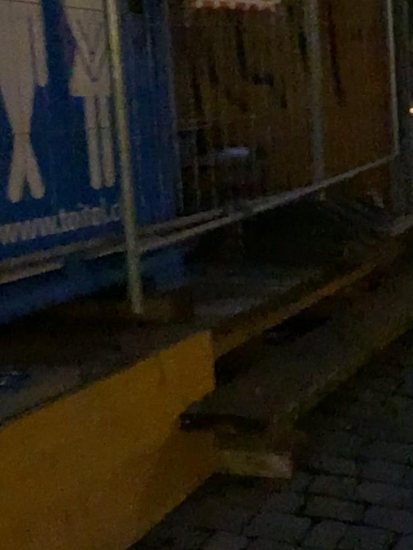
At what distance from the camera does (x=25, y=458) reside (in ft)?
7.64

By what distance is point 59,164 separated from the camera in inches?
105

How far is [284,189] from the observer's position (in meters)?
3.71

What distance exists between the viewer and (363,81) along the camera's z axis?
4452mm

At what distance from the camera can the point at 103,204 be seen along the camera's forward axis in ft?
9.32

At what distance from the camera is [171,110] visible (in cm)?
303

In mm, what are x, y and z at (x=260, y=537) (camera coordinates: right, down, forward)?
(139, 669, 2689)

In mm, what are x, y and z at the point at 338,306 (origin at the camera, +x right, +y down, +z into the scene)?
(493, 120, 3867)

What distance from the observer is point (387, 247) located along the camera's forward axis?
170 inches

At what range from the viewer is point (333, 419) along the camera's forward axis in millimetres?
3191

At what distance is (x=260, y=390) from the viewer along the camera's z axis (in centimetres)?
301
